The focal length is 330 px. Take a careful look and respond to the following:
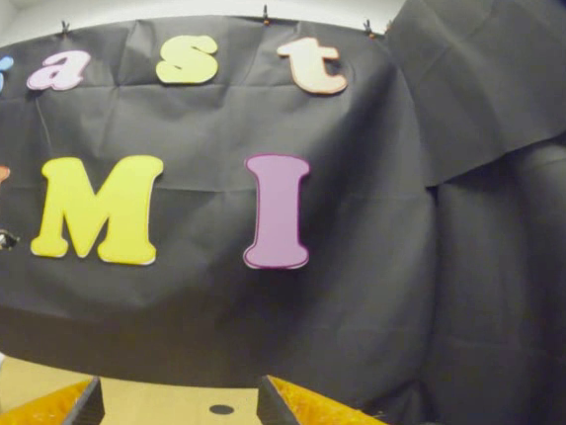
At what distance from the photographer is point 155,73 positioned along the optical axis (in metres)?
0.87

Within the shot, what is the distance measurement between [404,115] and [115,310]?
3.221 feet

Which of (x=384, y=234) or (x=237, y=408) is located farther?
(x=384, y=234)

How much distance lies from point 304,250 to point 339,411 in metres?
0.63

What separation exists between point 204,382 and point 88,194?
2.120ft

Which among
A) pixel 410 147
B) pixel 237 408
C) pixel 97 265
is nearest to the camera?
pixel 237 408

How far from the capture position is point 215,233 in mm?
728

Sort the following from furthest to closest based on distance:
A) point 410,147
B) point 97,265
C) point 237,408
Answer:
1. point 410,147
2. point 97,265
3. point 237,408

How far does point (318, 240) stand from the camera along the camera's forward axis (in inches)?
29.71

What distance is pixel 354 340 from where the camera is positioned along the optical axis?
2.324 feet

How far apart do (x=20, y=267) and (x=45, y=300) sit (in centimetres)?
13.6

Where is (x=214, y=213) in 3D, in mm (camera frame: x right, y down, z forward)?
(-161, 4, 742)

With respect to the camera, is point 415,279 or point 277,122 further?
point 277,122

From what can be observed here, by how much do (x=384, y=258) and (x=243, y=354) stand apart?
1.420 feet

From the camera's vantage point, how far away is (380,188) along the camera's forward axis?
0.79 metres

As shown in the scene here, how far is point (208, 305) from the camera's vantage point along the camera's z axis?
2.281 feet

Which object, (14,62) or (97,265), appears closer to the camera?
(97,265)

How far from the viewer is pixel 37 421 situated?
6.3 cm

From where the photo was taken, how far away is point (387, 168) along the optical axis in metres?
0.80

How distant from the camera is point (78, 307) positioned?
0.62 metres

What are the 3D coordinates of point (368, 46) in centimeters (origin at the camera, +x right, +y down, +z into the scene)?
(35.0, -64.6, 94.8)

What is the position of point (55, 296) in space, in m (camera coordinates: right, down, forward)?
(-0.558, 0.237, 0.617)

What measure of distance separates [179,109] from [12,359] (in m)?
0.96
